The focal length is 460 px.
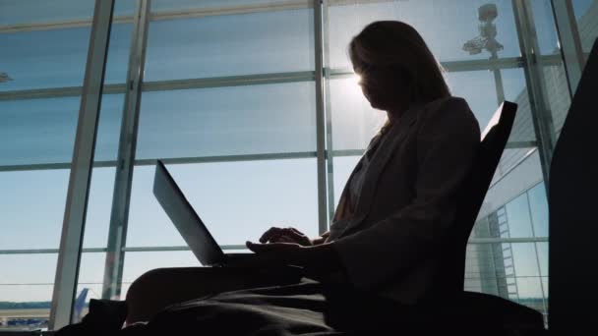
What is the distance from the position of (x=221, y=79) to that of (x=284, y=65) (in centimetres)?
60

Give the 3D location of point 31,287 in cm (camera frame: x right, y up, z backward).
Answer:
(-212, -95, -365)

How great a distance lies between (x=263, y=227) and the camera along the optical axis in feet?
12.7

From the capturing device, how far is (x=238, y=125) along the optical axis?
13.6ft

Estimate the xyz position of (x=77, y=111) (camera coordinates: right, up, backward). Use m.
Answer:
(-1.99, 0.51, -4.13)

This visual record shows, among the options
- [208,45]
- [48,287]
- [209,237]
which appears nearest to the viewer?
[209,237]

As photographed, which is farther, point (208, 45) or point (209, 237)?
point (208, 45)

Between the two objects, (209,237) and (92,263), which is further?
(92,263)

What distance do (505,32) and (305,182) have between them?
83.9 inches

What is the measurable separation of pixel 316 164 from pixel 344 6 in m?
1.45

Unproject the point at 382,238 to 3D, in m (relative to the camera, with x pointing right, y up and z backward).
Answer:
(0.15, -0.13, -0.84)

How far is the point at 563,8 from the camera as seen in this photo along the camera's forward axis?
380cm

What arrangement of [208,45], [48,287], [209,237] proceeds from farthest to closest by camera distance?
1. [208,45]
2. [48,287]
3. [209,237]

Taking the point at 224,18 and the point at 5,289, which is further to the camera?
the point at 224,18

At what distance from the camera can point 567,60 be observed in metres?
3.73

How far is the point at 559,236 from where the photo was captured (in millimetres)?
633

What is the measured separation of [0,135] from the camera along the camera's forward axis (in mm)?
4180

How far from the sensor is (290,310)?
666 mm

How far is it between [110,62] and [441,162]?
389cm

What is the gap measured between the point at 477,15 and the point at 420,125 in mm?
3475

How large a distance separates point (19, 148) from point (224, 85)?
6.36 ft

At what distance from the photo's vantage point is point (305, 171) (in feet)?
12.5

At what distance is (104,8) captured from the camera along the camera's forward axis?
414cm
